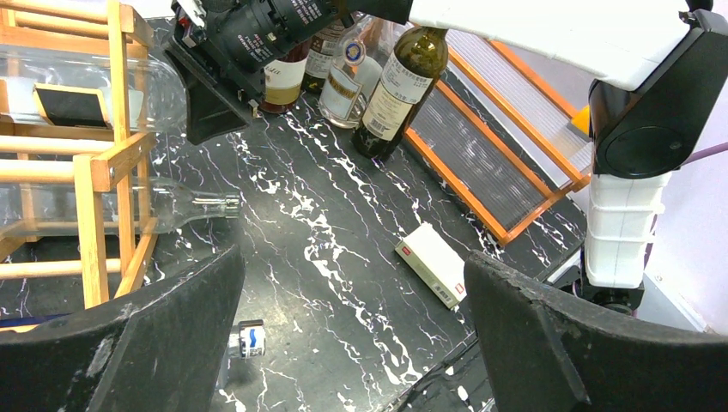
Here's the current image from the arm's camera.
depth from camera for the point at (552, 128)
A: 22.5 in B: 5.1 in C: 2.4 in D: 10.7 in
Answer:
A: 22.5 in
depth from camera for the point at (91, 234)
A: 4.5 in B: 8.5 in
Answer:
B: 8.5 in
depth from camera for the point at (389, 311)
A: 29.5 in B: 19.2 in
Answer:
B: 19.2 in
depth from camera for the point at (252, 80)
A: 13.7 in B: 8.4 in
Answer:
A: 13.7 in
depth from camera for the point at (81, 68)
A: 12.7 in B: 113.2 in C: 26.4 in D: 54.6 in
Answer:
A: 12.7 in
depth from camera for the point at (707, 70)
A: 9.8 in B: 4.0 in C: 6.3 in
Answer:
A: 9.8 in
